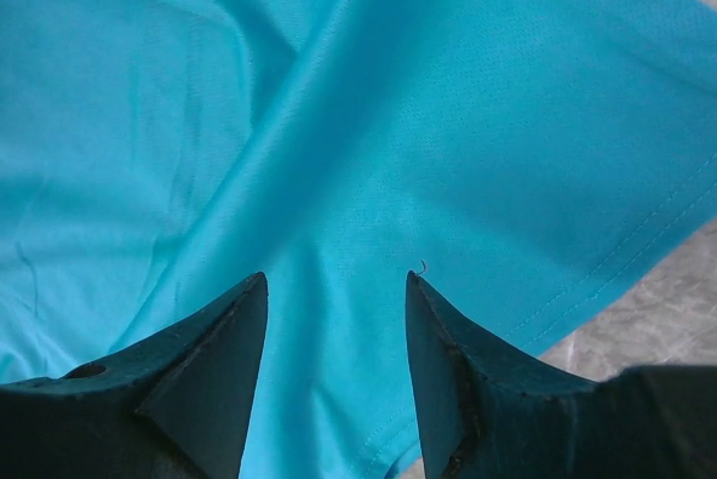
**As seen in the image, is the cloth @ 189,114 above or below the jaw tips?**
Above.

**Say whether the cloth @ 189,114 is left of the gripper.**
Yes.

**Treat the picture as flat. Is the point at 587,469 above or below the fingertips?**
Below.

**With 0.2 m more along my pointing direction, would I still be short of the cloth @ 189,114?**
No.

